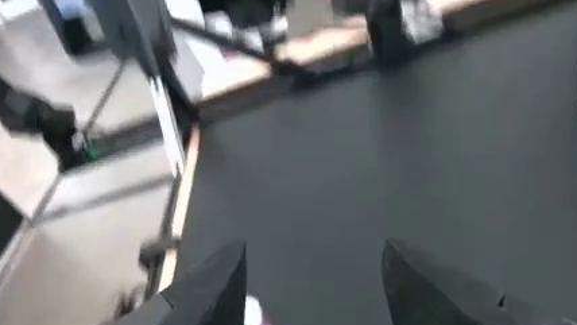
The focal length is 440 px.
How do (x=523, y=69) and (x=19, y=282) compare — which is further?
(x=19, y=282)

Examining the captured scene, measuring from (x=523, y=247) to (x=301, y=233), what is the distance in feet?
0.719

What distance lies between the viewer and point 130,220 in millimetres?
2110

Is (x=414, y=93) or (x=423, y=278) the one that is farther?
(x=414, y=93)

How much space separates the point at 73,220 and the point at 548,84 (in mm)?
2337

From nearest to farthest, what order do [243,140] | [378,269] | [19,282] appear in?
[378,269] → [243,140] → [19,282]

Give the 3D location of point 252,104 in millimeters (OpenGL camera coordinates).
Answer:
(-62, 98, -746)

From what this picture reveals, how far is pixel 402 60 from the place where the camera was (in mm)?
690

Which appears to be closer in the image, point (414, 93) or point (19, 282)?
point (414, 93)

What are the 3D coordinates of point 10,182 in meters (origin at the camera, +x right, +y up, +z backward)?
(-1.844, -0.134, -2.796)

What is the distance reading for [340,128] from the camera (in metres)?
0.613

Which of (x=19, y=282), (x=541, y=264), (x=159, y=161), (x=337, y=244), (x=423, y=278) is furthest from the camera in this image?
(x=159, y=161)

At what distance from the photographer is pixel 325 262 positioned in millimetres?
451

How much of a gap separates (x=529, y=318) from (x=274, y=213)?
0.472 meters

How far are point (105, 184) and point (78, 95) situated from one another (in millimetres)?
1436

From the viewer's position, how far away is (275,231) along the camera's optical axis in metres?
0.509

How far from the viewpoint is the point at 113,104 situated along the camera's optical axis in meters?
3.198

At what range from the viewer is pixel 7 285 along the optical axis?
2081mm

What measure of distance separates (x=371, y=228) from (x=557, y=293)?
174mm

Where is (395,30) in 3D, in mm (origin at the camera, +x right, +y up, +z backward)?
(163, 201, -681)

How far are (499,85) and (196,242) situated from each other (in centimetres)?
43.0

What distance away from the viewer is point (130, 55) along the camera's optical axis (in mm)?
202

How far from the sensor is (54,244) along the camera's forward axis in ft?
7.188
